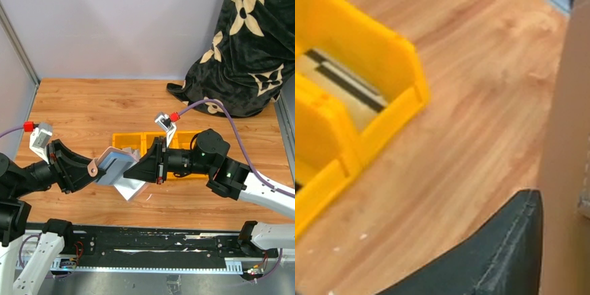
How far into the scene is the surface at 408,57, counting from the camera (cm)?
60.2 centimetres

Say whether the surface at 546,278 is located less than 9 centimetres from the camera that shot this. Write 1 for yes and 0 for no.
0

If I'm looking through this camera, how far away is the surface at 362,261 (cm)?
54.3 centimetres

